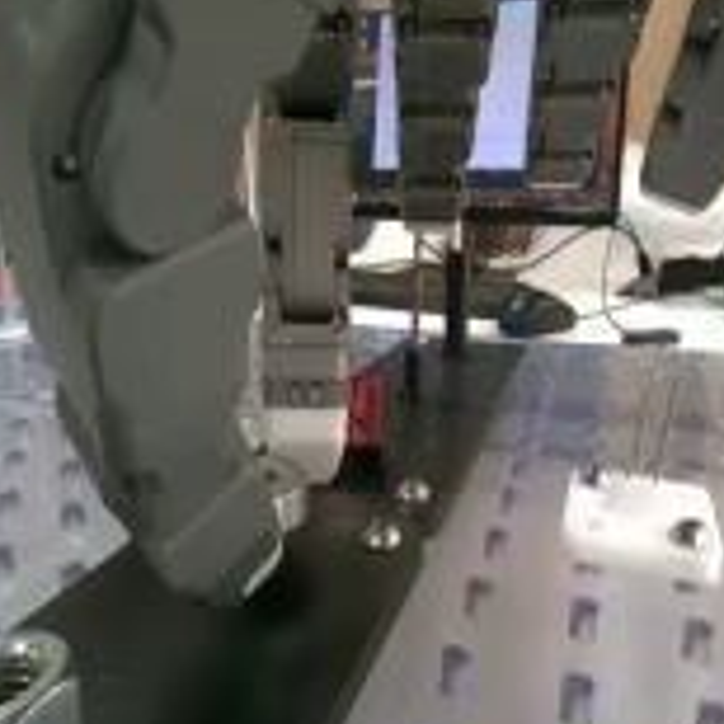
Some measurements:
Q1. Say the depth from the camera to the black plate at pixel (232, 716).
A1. 10.5 centimetres.

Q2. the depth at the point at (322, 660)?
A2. 11.7 centimetres.

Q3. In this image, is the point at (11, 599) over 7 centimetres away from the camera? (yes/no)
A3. Yes.

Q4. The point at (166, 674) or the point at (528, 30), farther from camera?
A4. The point at (528, 30).

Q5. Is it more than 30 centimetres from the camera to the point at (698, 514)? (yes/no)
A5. No.

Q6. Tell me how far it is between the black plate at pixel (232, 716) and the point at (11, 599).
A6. 7.7 centimetres.

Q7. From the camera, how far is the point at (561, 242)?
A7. 118.0 centimetres.

